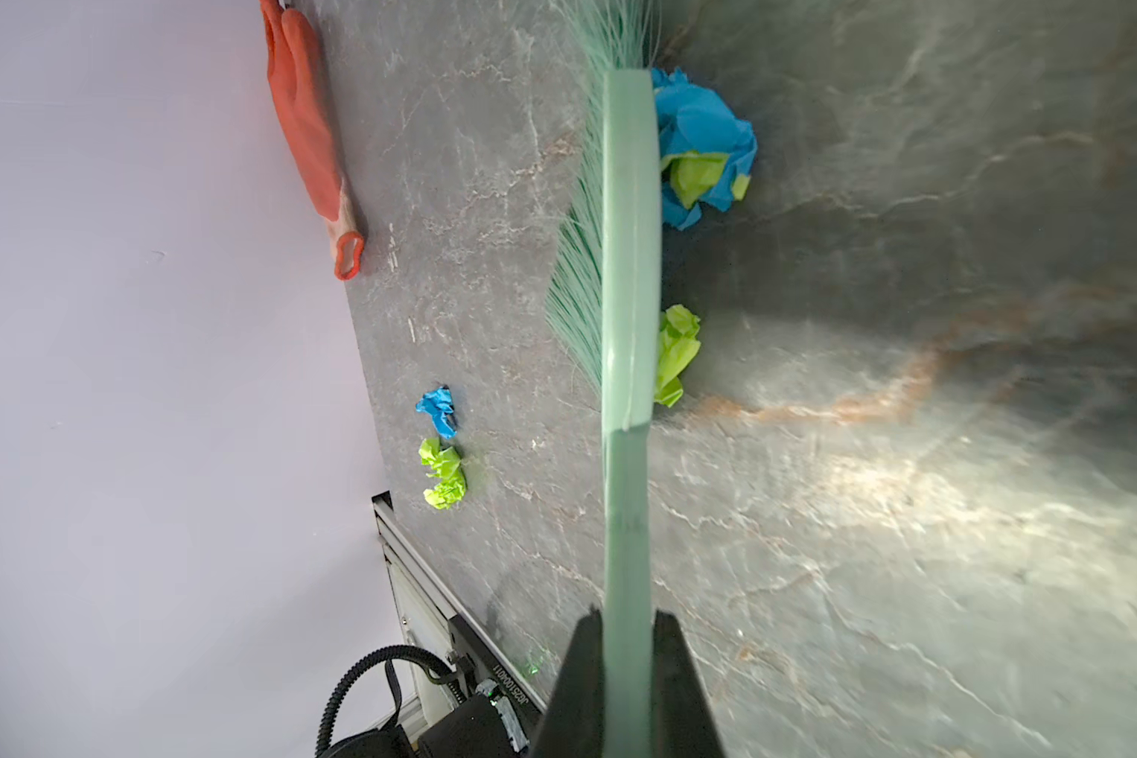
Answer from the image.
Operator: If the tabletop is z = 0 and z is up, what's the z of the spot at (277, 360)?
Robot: 59 millimeters
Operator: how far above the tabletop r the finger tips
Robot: 77 millimeters
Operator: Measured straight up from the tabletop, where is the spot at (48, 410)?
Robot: 224 millimeters
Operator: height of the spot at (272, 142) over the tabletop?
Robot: 20 millimeters
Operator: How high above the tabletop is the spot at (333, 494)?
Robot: 40 millimeters
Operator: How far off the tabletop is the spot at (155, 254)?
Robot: 128 millimeters
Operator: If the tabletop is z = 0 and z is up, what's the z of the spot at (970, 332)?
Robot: 0 millimeters
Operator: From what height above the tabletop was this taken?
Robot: 123 millimeters
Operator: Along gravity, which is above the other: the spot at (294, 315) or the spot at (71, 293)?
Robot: the spot at (71, 293)
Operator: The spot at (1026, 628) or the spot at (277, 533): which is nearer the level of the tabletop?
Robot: the spot at (1026, 628)
